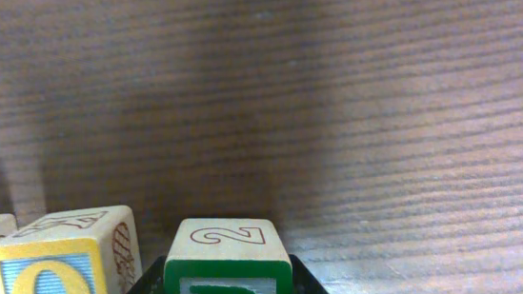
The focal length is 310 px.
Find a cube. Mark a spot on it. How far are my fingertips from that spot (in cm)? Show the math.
Where the fingertips would meet: at (217, 275), depth ≈ 9.5 cm
Cube: at (228, 278), depth ≈ 7.1 cm
Forward = object depth − fingertip depth = 7.1 − 9.5 = -2.4 cm
Right of the fingertips ≈ 0.3 cm
Down from the fingertips ≈ -0.8 cm
Straight-line distance = √(forward² + right² + down²) = √((-2.4)² + 0.3² + (-0.8)²) = 2.5 cm
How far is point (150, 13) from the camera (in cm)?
9.6
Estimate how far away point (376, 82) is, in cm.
9.9
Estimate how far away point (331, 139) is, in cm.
10.1
